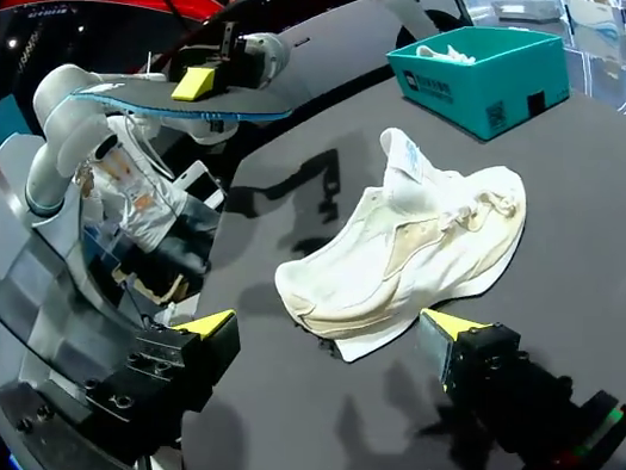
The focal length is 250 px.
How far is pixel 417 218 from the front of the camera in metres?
0.182

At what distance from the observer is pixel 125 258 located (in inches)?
64.19

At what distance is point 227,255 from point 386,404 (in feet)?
1.413

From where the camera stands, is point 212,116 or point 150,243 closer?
point 212,116

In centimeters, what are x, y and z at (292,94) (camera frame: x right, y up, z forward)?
(-22.0, 139.7, 225.1)

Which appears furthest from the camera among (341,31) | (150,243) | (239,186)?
(341,31)

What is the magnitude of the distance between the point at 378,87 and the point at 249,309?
0.821 metres

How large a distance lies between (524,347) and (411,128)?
1.539 feet

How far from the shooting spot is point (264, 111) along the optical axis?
160mm

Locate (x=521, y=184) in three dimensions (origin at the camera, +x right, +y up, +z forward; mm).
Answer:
(230, 54, 205)

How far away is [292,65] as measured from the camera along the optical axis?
2026 mm

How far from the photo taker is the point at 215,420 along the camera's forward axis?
26.3cm

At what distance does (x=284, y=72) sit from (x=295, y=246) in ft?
7.554

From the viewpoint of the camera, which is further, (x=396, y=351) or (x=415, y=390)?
(x=396, y=351)

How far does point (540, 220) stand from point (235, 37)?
0.400m

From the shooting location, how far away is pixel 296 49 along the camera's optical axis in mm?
1923

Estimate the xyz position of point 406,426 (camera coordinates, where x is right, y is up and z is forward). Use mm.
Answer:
(80, -176, 169)

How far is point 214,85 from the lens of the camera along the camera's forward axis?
180mm

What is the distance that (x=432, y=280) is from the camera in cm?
19.3

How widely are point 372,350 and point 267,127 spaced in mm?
2579

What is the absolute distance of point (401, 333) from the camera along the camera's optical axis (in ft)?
0.775

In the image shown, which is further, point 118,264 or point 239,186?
point 118,264

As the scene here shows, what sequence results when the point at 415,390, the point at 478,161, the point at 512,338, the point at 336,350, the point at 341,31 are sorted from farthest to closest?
the point at 341,31
the point at 478,161
the point at 336,350
the point at 415,390
the point at 512,338
